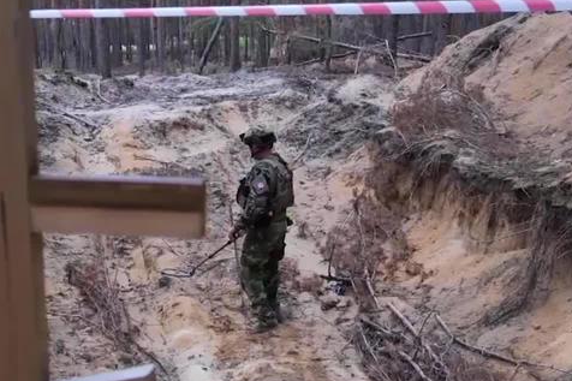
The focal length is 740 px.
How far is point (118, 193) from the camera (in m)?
1.675
